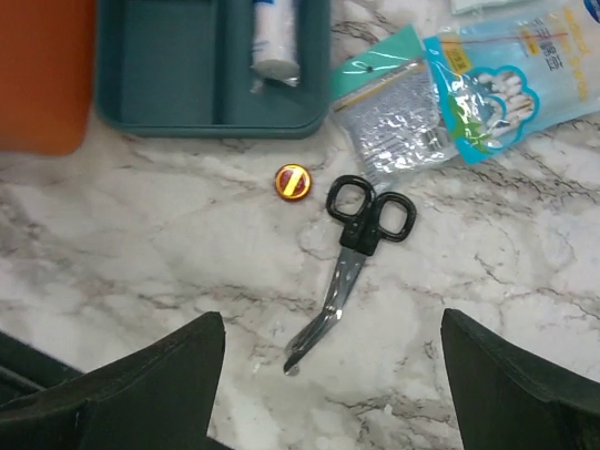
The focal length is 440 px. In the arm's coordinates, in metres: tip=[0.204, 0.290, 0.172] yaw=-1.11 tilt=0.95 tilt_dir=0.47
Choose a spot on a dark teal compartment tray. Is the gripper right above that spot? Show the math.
Dark teal compartment tray: pixel (174, 75)
Where the gripper would land: (344, 309)
Offset right in the image ≈ -0.119 m
Offset up in the image ≈ 0.169 m
Image right, in the arm's axes = (cos(yaw), sin(yaw)) = (cos(-1.11), sin(-1.11)) = (0.445, -0.896)
Image up, in the arm's axes = (-sin(yaw), cos(yaw)) = (0.896, 0.445)
Move = offset right * image right + offset up * image up = -0.119 * (0.445, -0.896) + 0.169 * (0.896, 0.445) = (0.098, 0.182) m
Target = tip + move = (0.204, 0.290) + (0.098, 0.182) = (0.302, 0.472) m
Length of the move = sqrt(0.098^2 + 0.182^2) = 0.207 m
Lined up (within 0.02 m)? 0.207 >= 0.02, so no
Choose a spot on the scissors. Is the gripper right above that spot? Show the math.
Scissors: pixel (364, 233)
Where the gripper would land: (344, 309)
Offset right in the image ≈ 0.014 m
Offset up in the image ≈ 0.051 m
Image right, in the arm's axes = (cos(yaw), sin(yaw)) = (cos(-1.11), sin(-1.11)) = (0.445, -0.896)
Image up, in the arm's axes = (-sin(yaw), cos(yaw)) = (0.896, 0.445)
Move = offset right * image right + offset up * image up = 0.014 * (0.445, -0.896) + 0.051 * (0.896, 0.445) = (0.052, 0.010) m
Target = tip + move = (0.204, 0.290) + (0.052, 0.010) = (0.256, 0.300) m
Length of the move = sqrt(0.052^2 + 0.010^2) = 0.053 m
Lined up (within 0.02 m)? 0.053 >= 0.02, so no
